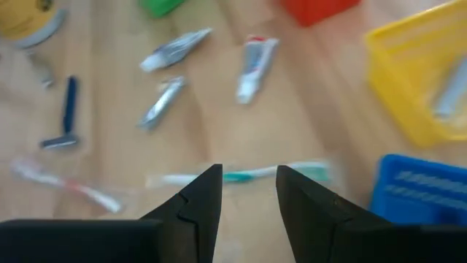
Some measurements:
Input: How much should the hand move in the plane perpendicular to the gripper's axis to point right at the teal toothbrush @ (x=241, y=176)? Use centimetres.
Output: Left: 0 cm / down: 6 cm.
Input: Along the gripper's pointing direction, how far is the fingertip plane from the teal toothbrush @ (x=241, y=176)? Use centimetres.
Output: About 10 cm.
